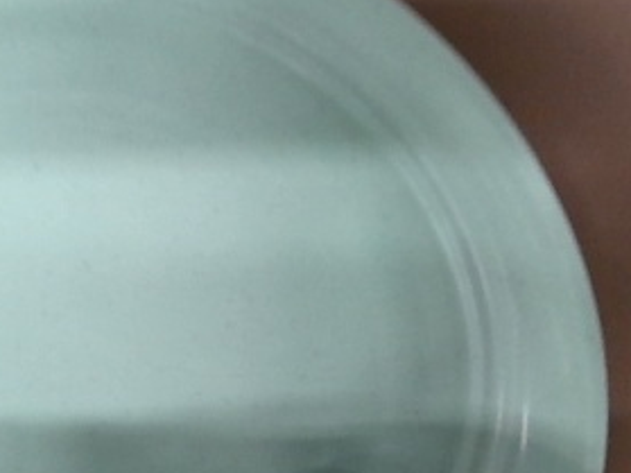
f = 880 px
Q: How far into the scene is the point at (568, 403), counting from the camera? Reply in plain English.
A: The point at (568, 403) lies at roughly 15.3 cm from the camera.
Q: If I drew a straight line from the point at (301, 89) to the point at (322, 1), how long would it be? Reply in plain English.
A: Going straight from the point at (301, 89) to the point at (322, 1) covers 2.0 cm.
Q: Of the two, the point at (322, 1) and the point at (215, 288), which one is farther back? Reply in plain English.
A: Looking at the point at (322, 1) and the point at (215, 288), the one further back is the point at (215, 288).
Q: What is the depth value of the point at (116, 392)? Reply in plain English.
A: Seen from the camera, the point at (116, 392) lies at a depth of 18.0 cm.
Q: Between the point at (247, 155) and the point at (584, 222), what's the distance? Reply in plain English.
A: The actual distance between the point at (247, 155) and the point at (584, 222) is close to 6.5 cm.
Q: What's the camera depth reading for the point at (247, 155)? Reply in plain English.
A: Looking through the camera, the point at (247, 155) is about 16.1 cm away.
